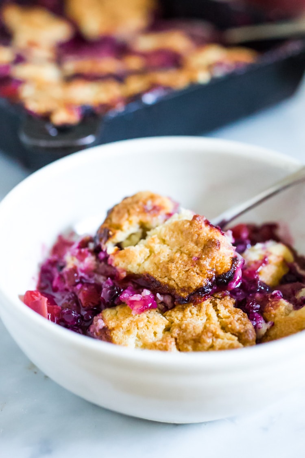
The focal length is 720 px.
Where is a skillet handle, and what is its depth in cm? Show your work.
Location: (56, 136)
Edge pixels: (19, 136), (98, 134)
Size in the image = sqrt((98 - 19)**2 + (136 - 134)**2) = 79 px
Physical size ~ 5.4 cm
Distance from the camera = focal length * physical size / size in the image = 720 * 5.4 / 79 = 49.2 cm
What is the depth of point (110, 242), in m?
0.413
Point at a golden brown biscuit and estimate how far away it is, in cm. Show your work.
Location: (178, 327)
Edge pixels: (90, 329), (252, 326)
Size in the image = sqrt((252 - 90)**2 + (329 - 326)**2) = 162 px
Physical size ~ 8.2 cm
Distance from the camera = focal length * physical size / size in the image = 720 * 8.2 / 162 = 36.4 cm
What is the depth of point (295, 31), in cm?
66.4
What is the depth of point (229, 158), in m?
0.459
